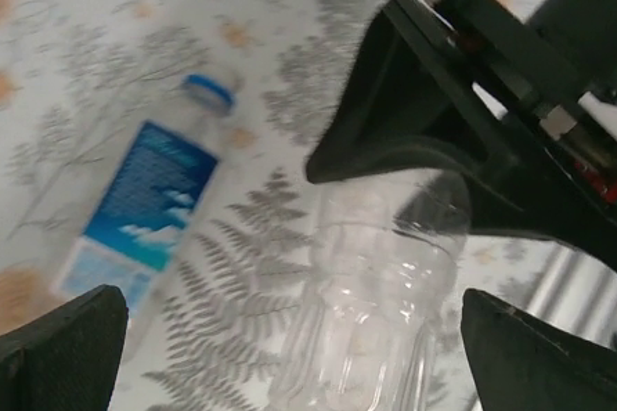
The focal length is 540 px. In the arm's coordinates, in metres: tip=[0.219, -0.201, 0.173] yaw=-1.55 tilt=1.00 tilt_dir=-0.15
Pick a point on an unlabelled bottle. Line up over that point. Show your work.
Unlabelled bottle: pixel (370, 313)
Going straight down, the gripper lands at: (216, 294)
Gap right in the picture: about 0.043 m
Gap up in the picture: about -0.006 m
Picture right, in the arm's axes = (cos(yaw), sin(yaw)) = (cos(-1.55), sin(-1.55)) = (0.021, -1.000)
Picture up, in the arm's axes = (-sin(yaw), cos(yaw)) = (1.000, 0.021)
Move = gap right * picture right + gap up * picture up = 0.043 * (0.021, -1.000) + (-0.006) * (1.000, 0.021) = (-0.005, -0.043) m
Goal = tip + move = (0.219, -0.201) + (-0.005, -0.043) = (0.214, -0.244) m
Distance to move = sqrt((-0.005)^2 + (-0.043)^2) = 0.043 m
Lined up already (within 0.02 m)? 0.043 >= 0.02, so no
